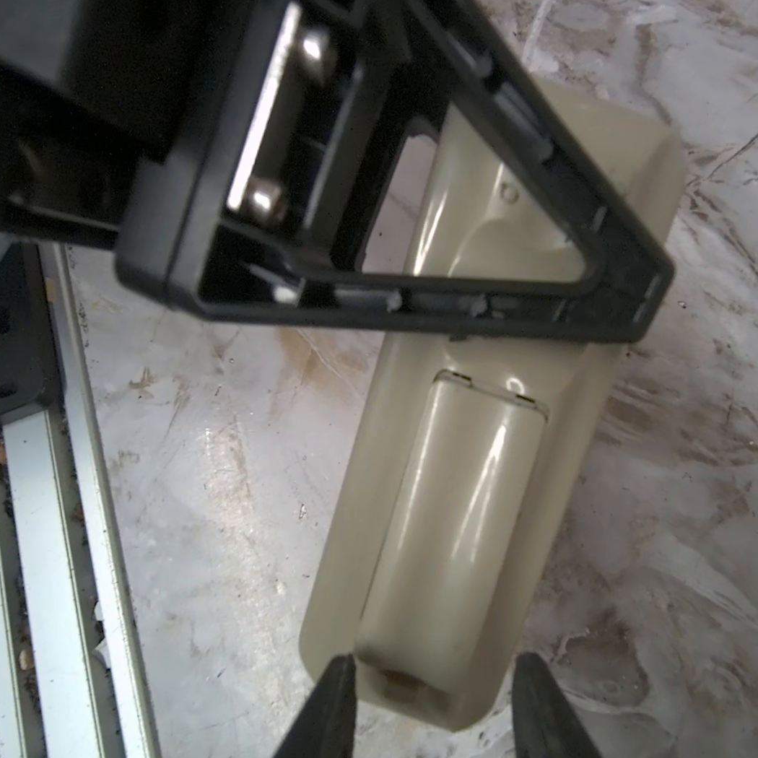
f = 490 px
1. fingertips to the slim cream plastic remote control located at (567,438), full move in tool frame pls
2.9 cm to the right; 3.6 cm up; 2.5 cm forward
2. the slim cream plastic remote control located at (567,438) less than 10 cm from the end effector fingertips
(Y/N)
Y
